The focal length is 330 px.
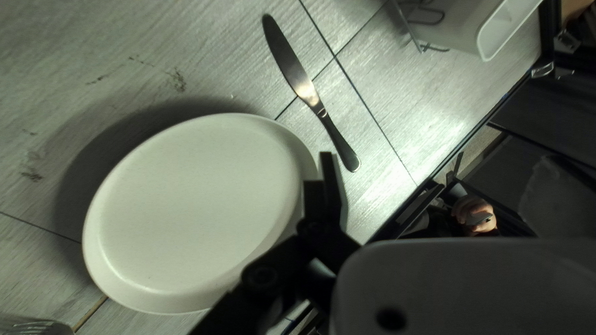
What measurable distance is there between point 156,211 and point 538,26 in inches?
24.80

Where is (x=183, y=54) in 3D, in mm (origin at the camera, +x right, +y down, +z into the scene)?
(-97, -97, 289)

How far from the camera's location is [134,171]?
0.307 metres

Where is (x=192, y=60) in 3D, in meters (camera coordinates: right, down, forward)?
(-0.091, -0.094, 0.294)

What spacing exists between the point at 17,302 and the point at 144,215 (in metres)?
0.136

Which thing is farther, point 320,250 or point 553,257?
point 320,250

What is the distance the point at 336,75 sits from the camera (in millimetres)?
383

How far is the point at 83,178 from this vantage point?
291 mm

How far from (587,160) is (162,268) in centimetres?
159.4

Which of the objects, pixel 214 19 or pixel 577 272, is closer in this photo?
pixel 577 272

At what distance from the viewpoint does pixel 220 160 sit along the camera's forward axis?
0.349 m

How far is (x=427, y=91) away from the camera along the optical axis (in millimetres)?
479

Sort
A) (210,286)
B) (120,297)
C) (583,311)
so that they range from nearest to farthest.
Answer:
(583,311) → (120,297) → (210,286)

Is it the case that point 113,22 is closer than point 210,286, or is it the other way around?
point 113,22

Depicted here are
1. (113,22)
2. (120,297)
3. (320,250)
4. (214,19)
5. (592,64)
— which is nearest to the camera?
(320,250)

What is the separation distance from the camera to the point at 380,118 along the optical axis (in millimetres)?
451

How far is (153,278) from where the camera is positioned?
373 millimetres

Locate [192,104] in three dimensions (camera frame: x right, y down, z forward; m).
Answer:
(-0.096, -0.058, 0.312)

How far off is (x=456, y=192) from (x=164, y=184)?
0.967 metres

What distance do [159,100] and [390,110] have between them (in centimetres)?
29.7

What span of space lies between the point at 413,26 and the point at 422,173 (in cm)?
27.5

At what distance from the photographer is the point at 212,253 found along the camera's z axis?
0.401 meters

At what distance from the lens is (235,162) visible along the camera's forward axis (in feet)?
1.179
